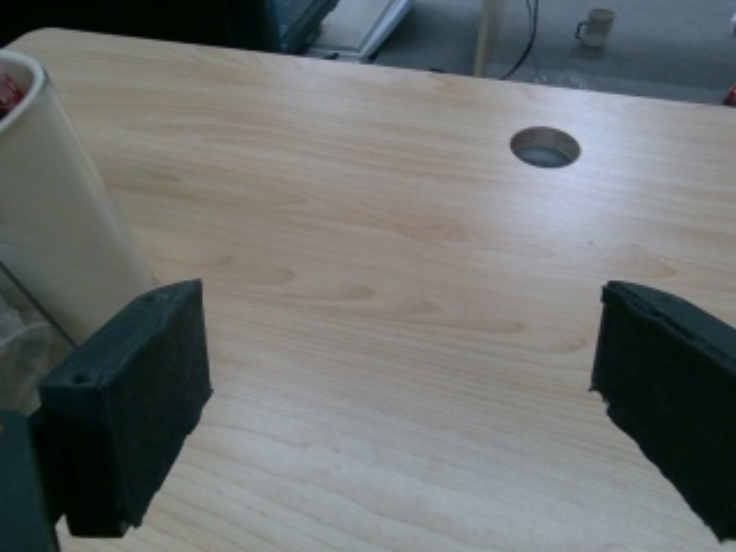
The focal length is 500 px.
- pixel column 675, row 65 camera distance: 1674 millimeters
- measured distance pixel column 675, row 65 to pixel column 334, row 286: 1872 millimeters
- closer to camera (pixel column 125, row 323 vs pixel column 511, row 49): Pixel column 125, row 323
- pixel column 334, row 286 camera distance: 293 millimeters
- pixel column 134, row 274 distance from viewpoint: 265 millimeters
- pixel column 537, row 65 depth from viewpoint: 1701 millimeters
- range pixel column 125, row 323 to pixel column 511, row 49: 1929 millimeters
